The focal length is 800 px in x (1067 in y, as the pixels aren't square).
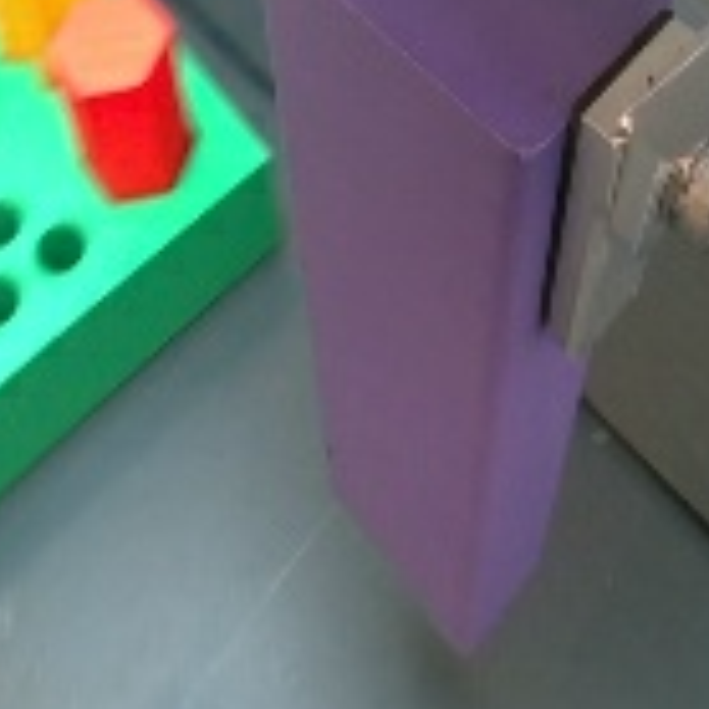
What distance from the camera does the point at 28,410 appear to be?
1.141 ft

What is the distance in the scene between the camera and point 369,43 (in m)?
0.12

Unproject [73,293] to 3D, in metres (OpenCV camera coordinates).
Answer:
(-0.118, -0.020, 0.345)

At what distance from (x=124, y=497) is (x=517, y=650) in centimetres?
17.8

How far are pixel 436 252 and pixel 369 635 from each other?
226 millimetres

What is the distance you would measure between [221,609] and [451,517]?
18.0 cm

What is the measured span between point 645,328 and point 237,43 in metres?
0.26

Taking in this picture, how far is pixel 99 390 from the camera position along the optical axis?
0.37 metres

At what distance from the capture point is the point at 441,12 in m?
0.12

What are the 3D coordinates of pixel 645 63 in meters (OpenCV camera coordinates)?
(0.040, -0.030, 0.104)

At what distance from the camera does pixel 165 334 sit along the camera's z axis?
387mm

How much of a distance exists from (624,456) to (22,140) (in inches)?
11.89

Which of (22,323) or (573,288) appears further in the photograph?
(22,323)

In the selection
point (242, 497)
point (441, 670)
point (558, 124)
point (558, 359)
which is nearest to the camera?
point (558, 124)

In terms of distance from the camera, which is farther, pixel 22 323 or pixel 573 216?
pixel 22 323

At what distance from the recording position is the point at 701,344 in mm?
336

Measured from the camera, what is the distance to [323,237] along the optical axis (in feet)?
0.54

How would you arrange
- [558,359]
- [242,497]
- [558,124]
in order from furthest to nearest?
[242,497] > [558,359] > [558,124]

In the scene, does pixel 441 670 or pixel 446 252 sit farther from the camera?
pixel 441 670

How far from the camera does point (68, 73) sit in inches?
12.83

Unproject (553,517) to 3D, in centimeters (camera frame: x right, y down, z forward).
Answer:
(8.9, 5.5, 35.3)

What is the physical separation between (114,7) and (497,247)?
0.897 feet

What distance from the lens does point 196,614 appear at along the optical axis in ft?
1.12
